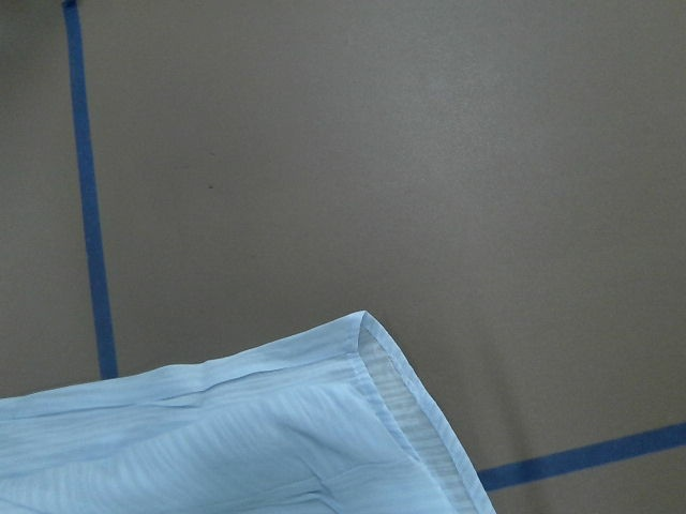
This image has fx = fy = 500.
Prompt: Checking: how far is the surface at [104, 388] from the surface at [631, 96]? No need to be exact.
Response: about 332 mm

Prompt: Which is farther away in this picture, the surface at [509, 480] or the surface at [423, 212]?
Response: the surface at [423, 212]

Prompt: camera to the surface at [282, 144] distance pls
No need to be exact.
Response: about 294 mm

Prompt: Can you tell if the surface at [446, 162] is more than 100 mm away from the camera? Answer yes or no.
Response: yes

